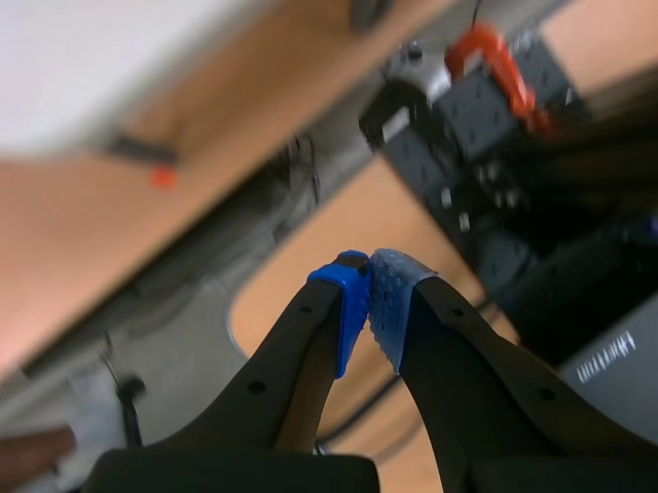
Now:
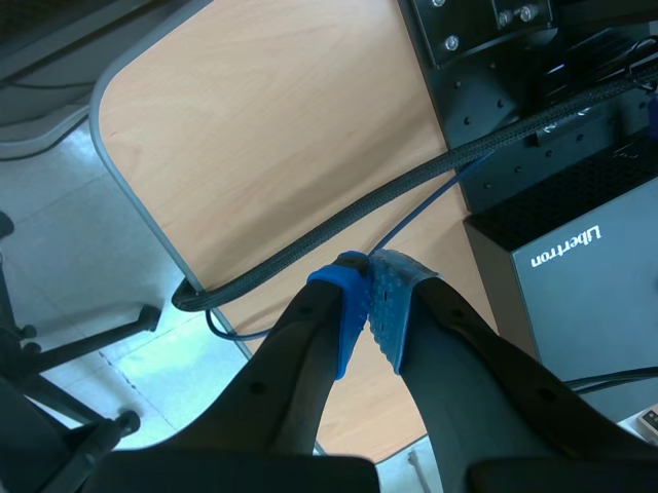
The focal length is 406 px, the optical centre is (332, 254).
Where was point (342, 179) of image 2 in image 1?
hidden
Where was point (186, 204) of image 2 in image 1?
hidden
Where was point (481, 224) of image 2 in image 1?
[534, 339]
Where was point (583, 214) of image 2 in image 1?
[615, 322]
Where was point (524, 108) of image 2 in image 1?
[544, 241]
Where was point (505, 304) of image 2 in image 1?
hidden
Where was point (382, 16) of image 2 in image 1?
[415, 207]
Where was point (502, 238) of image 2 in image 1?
[551, 351]
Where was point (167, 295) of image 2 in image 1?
hidden
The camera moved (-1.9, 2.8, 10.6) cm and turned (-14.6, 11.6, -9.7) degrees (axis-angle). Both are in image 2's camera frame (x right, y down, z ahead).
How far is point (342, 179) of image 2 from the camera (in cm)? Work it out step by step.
Same point in image 1: hidden, so can't triangulate
Depth ≈ 32.9 cm
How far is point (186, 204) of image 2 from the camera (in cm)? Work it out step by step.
Same point in image 1: hidden, so can't triangulate
Depth ≈ 31.4 cm
